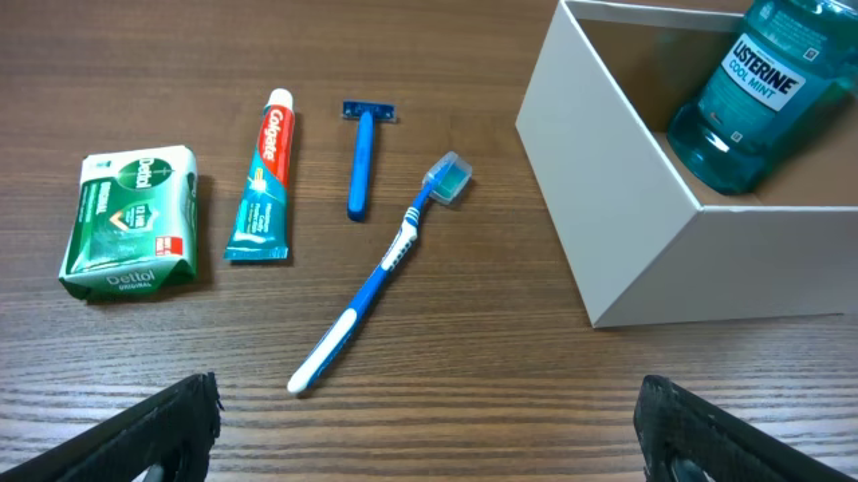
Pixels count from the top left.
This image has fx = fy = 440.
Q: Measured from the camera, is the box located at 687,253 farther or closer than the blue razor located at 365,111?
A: closer
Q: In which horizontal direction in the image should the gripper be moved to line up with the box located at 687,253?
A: right
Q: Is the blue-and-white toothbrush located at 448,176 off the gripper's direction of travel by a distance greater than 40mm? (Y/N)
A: N
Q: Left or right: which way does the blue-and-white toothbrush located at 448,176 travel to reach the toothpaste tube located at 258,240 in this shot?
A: left
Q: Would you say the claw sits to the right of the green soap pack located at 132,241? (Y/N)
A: Y
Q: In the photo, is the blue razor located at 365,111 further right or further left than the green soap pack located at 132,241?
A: right
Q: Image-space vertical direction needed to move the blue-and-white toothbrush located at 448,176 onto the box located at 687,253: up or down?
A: down
